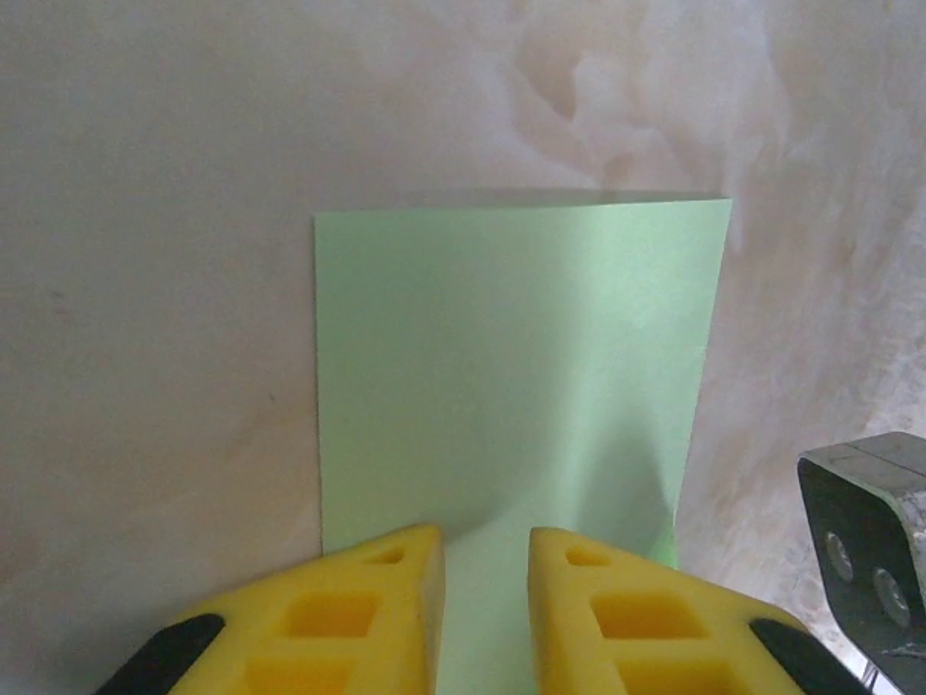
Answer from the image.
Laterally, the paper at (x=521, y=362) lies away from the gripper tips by 0.6 centimeters right.
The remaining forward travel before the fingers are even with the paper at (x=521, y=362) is 1.6 centimeters.
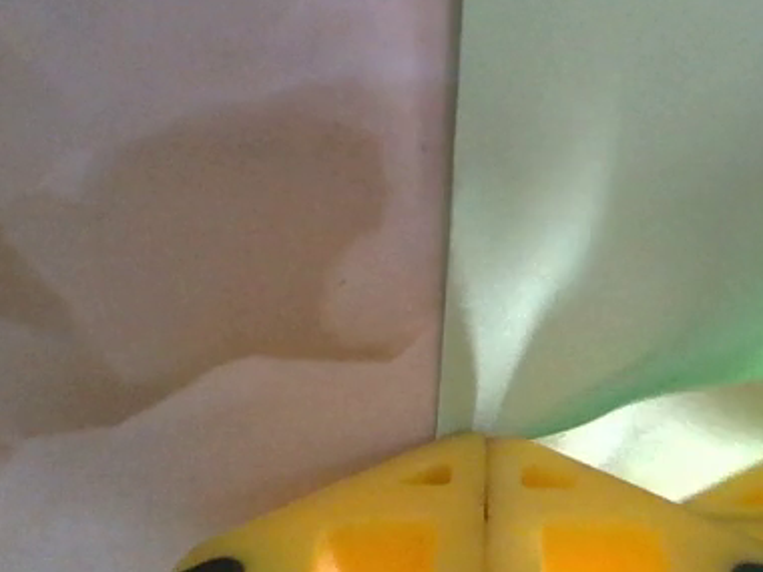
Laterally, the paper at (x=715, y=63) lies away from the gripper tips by 2.7 centimeters right.
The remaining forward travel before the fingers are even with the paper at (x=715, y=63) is 2.1 centimeters.
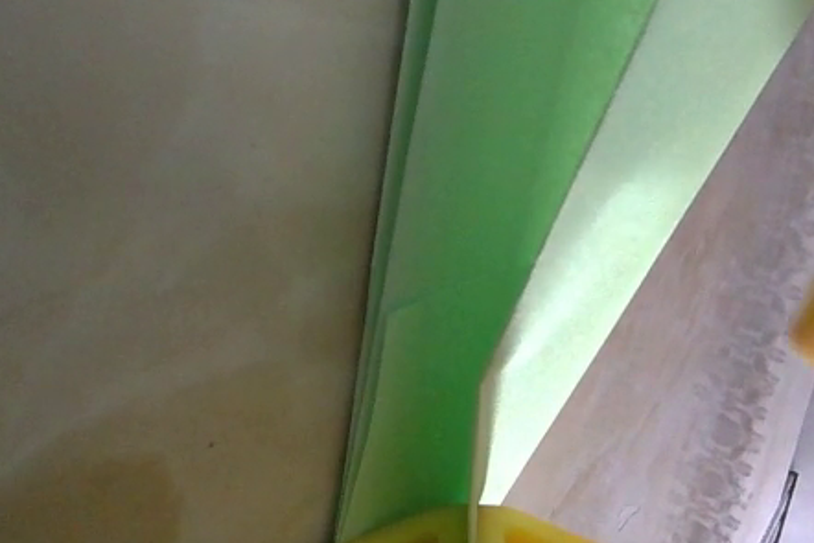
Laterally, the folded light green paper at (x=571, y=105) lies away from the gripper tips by 1.1 centimeters right.
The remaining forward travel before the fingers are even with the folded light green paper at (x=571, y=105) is 1.1 centimeters.
